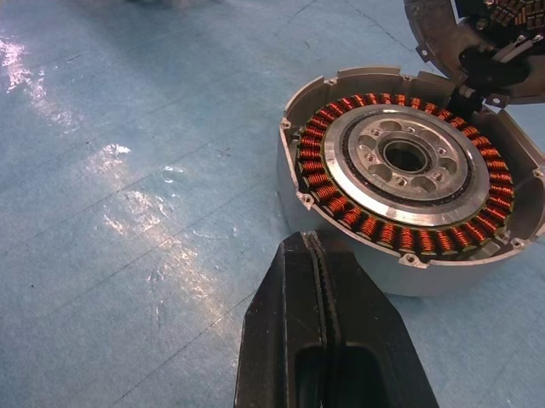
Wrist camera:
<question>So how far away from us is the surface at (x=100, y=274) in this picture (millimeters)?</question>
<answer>That's 122 millimeters.</answer>
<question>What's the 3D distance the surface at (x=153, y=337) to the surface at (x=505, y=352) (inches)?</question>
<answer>Approximately 4.7 inches.</answer>
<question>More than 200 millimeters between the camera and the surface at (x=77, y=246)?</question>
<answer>No.</answer>
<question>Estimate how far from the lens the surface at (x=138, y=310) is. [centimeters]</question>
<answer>11.6 centimeters from the camera.</answer>
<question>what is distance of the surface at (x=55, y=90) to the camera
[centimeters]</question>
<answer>Somewhere near 17.4 centimeters.</answer>
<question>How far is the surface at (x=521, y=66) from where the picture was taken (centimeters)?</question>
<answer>I'd say 12.2 centimeters.</answer>
